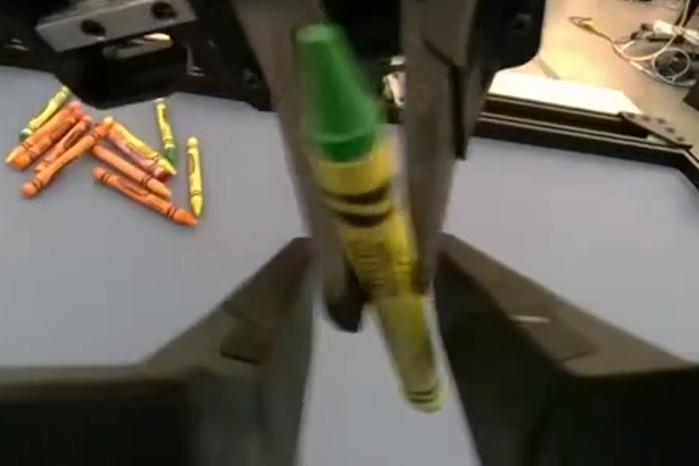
Query: So how far away from us is the orange crayon near (45,175) in this picture in centimetres? Roughly is fine.
Result: Approx. 36 centimeters.
Query: Measure how far the yellow crayon near (192,141) is from the gripper's fingertips. In centimetres, please. Roughly is fine.
Result: Approx. 35 centimeters.
Query: For the orange crayon near (45,175), what's the left/right correction for the gripper in centimetres? Roughly is fine.
Result: Left: 20 centimeters.
